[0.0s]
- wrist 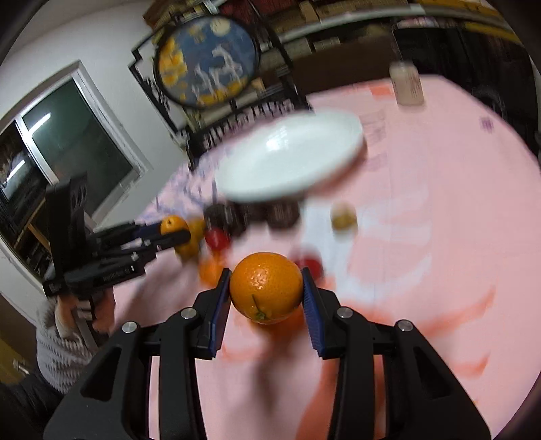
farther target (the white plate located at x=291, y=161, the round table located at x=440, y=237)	the white plate
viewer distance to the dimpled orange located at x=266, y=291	9.8 centimetres
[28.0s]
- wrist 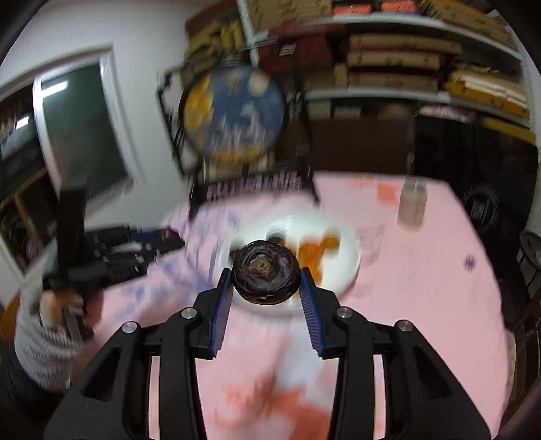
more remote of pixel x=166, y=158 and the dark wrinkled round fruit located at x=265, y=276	pixel x=166, y=158
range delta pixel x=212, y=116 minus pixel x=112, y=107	-43.3 centimetres
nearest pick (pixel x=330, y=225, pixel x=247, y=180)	pixel x=330, y=225
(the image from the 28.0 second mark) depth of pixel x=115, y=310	32.9 centimetres
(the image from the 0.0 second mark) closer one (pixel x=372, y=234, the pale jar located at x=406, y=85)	pixel x=372, y=234
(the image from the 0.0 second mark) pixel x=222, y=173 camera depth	35.6 centimetres
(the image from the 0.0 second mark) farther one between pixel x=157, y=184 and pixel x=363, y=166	pixel x=157, y=184
